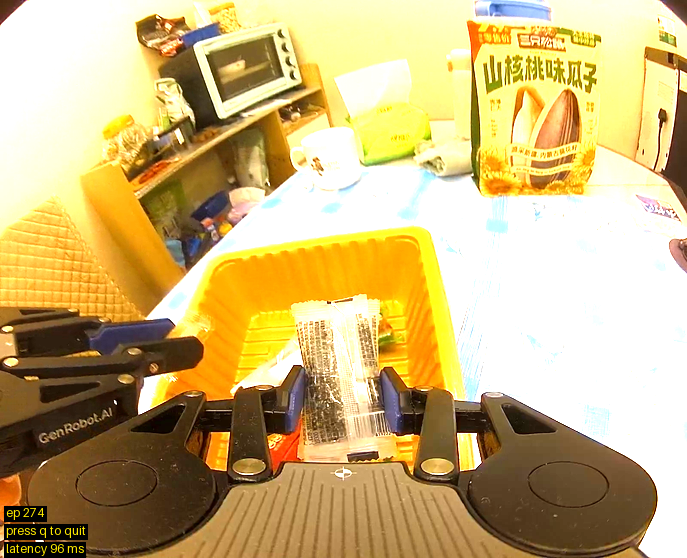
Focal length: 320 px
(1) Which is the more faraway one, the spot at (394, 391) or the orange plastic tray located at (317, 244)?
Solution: the orange plastic tray located at (317, 244)
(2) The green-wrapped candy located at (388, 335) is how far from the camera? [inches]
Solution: It's about 10.3 in away.
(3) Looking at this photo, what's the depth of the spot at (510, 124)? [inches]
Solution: Roughly 12.3 in from the viewpoint.
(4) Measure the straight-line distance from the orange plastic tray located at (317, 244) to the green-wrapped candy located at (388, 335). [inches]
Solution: Straight line: 4.0 in.
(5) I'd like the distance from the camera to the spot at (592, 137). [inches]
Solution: That's 11.7 in.
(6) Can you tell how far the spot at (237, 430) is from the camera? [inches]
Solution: The depth is 2.7 in.
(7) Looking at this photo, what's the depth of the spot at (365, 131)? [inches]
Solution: I'd estimate 19.4 in.
